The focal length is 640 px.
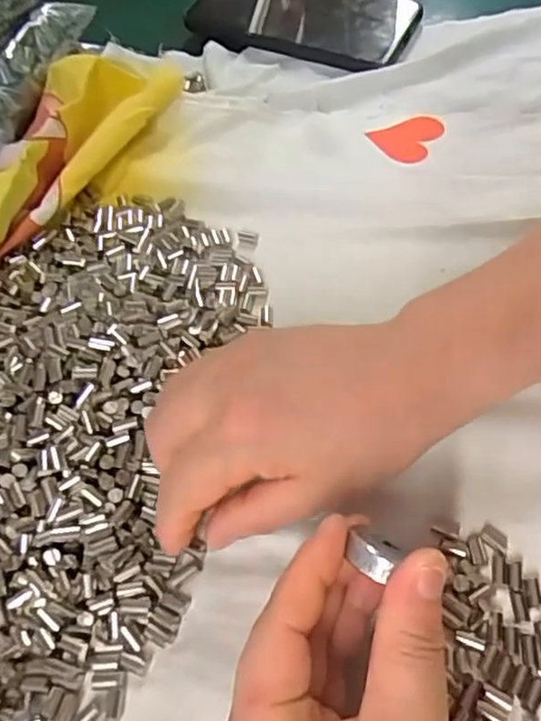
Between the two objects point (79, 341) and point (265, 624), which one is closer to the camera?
point (265, 624)

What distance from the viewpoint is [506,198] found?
1.122ft

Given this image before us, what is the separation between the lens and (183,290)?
13.45 inches

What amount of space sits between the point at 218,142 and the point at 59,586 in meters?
0.264

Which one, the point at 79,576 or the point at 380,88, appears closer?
the point at 79,576

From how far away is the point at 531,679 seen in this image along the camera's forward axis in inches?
8.78

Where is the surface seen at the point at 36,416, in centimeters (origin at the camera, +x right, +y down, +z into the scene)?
(-10.0, 2.4, 29.7)

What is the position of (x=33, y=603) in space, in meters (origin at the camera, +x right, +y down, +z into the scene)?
(-0.089, 0.092, 0.264)

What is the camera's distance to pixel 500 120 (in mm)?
375

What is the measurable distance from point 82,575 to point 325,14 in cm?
39.3

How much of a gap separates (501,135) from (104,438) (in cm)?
28.3

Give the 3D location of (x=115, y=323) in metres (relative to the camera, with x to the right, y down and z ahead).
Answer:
(-0.074, -0.019, 0.323)

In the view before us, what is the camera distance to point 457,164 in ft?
1.191

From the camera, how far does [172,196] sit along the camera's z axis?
38.6 centimetres

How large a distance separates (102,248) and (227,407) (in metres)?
0.179

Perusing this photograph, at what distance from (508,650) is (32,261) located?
11.62 inches

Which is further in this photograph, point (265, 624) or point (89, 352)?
point (89, 352)

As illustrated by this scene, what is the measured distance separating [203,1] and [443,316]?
1.141ft

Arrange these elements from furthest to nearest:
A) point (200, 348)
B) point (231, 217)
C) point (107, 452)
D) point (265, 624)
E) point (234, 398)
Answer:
point (231, 217)
point (200, 348)
point (107, 452)
point (234, 398)
point (265, 624)

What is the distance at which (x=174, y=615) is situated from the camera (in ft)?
0.857

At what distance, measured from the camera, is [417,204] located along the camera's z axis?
34.7 centimetres

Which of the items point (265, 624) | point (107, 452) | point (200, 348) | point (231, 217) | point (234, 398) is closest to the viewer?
point (265, 624)

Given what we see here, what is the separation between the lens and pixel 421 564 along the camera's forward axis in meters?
0.189
